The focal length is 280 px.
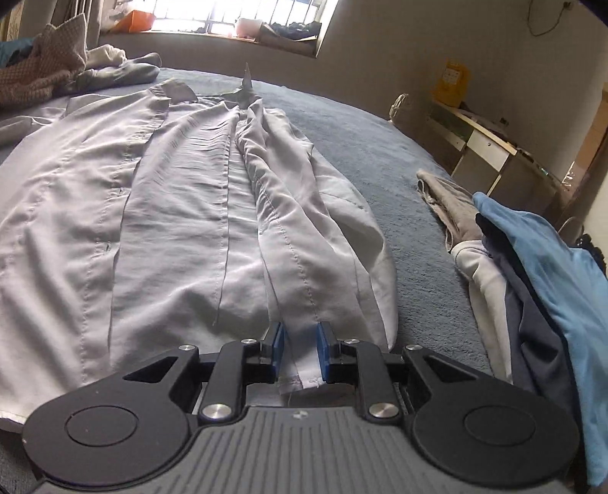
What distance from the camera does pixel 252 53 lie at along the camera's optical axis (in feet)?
4.40

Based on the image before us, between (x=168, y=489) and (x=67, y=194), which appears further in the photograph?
(x=67, y=194)

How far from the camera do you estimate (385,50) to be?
1.31 m

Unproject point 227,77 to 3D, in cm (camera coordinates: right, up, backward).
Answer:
(-25.9, 58.8, -83.6)

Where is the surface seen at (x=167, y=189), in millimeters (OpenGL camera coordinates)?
(-137, 59, -261)

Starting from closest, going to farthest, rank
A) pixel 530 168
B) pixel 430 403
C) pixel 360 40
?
1. pixel 430 403
2. pixel 530 168
3. pixel 360 40

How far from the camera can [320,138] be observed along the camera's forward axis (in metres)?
0.52

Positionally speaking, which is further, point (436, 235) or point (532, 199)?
point (532, 199)

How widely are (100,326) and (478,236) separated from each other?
40.2cm

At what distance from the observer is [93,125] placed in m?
0.32

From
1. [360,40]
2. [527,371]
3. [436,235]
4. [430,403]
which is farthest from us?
[360,40]

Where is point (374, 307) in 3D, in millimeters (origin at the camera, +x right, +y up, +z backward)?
(45, -38, -175)

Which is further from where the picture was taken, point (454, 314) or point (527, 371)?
point (454, 314)

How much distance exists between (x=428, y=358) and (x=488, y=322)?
217mm

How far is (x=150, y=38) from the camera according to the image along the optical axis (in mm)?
1179

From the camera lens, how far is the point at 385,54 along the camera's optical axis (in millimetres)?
1328

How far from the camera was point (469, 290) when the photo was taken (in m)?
0.30

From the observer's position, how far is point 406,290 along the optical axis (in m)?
0.26

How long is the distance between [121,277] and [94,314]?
3.6 centimetres

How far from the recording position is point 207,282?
189 millimetres

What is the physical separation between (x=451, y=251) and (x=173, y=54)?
1.76 m

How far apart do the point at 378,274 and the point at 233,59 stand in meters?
1.65

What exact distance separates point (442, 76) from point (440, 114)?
246 mm
